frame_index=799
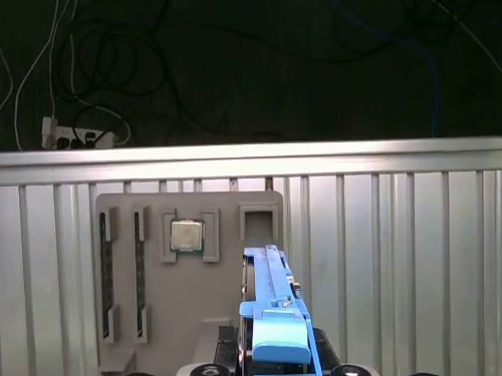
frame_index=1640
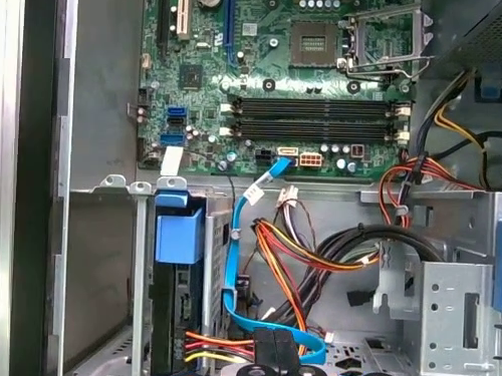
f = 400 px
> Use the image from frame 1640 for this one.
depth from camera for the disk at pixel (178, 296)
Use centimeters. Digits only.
22.4
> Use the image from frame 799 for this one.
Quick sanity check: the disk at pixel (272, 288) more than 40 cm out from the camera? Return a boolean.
False
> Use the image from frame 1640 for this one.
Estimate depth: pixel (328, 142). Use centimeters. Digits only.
35.0
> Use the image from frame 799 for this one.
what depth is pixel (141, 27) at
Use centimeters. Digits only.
127.5
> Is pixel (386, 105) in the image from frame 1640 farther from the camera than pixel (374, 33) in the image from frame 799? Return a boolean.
False
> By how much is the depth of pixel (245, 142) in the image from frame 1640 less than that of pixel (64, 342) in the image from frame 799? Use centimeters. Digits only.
10.6
